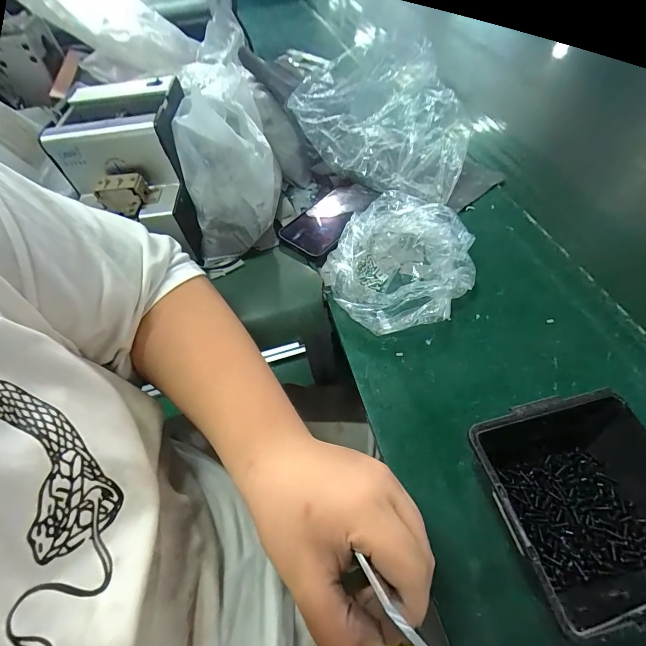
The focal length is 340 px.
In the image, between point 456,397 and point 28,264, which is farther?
point 456,397

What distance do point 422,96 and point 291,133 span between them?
19.8 cm

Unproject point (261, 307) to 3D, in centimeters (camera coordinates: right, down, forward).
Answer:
(-7.1, -1.8, 39.0)

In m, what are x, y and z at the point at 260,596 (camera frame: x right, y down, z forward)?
(-0.048, 0.209, 0.258)

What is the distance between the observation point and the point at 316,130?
0.48 meters

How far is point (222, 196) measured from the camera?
0.37 m

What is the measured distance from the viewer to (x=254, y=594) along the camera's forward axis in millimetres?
256

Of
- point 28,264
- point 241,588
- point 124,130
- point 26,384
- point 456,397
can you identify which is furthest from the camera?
point 124,130

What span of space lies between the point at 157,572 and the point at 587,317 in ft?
1.39

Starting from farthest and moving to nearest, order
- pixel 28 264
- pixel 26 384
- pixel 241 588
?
pixel 241 588 > pixel 28 264 > pixel 26 384

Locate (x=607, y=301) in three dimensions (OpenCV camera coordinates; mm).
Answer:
(296, -23, 352)

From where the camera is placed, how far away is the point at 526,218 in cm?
43.5

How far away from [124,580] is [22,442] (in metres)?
0.09

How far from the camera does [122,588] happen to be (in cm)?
17.7

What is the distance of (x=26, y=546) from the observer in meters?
0.16

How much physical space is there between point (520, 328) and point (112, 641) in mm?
384

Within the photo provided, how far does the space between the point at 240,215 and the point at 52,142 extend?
207 millimetres

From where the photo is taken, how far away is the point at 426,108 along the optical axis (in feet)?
1.62

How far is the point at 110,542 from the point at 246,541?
0.12 m

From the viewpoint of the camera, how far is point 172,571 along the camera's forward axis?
0.704ft

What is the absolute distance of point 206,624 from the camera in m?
0.22

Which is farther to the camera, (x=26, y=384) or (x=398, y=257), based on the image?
(x=398, y=257)
